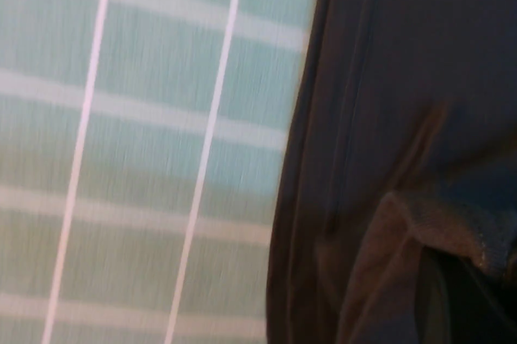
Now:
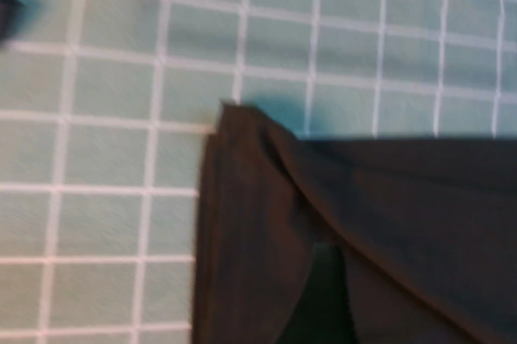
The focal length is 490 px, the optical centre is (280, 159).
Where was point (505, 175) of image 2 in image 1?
out of view
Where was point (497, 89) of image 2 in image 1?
out of view
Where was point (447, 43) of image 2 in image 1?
out of view
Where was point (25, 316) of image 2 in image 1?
out of view
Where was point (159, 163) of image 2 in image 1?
out of view
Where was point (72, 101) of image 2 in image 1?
out of view
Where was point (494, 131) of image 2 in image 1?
out of view
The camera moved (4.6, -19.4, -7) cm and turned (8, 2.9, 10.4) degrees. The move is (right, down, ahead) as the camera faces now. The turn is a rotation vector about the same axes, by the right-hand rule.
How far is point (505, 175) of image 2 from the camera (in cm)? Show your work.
In image 1: out of view, so can't triangulate
Depth by eye ≈ 33.8 cm
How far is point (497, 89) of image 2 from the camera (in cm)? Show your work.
In image 1: out of view, so can't triangulate
Depth by eye ≈ 34.1 cm
